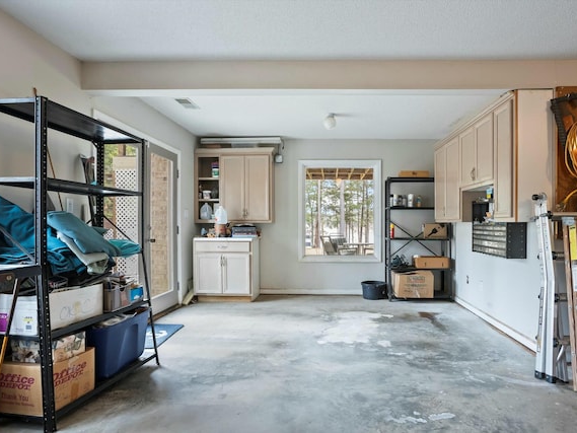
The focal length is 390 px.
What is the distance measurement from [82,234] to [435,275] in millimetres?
5150

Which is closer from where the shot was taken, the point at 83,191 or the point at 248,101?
the point at 83,191

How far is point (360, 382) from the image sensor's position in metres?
2.74

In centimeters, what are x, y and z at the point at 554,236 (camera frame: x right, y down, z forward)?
(215, 16, 307)

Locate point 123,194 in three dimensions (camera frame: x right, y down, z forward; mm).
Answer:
(-1276, -172, 3005)

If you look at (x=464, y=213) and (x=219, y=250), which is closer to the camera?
(x=464, y=213)

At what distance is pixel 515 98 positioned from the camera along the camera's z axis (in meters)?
3.17

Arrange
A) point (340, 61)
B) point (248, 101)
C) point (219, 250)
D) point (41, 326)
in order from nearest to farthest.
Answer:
point (41, 326) → point (340, 61) → point (248, 101) → point (219, 250)

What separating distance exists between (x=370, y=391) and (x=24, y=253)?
2.27m

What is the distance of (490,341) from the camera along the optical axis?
3.68m

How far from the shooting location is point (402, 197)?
5.89m

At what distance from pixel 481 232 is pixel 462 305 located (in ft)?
4.51

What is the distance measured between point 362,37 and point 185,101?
2.21 metres

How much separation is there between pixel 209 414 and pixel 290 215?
13.3ft

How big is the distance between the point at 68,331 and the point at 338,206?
480 centimetres

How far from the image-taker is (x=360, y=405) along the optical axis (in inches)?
95.3

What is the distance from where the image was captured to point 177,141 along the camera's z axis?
5.26 m

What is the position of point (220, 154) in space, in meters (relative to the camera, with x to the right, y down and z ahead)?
(-1.04, -0.95, 5.93)

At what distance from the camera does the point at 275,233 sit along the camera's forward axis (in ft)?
20.3

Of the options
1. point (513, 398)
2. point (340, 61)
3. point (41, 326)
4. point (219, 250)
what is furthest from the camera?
point (219, 250)

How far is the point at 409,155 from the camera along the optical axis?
238 inches

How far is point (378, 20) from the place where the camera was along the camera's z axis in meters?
2.50
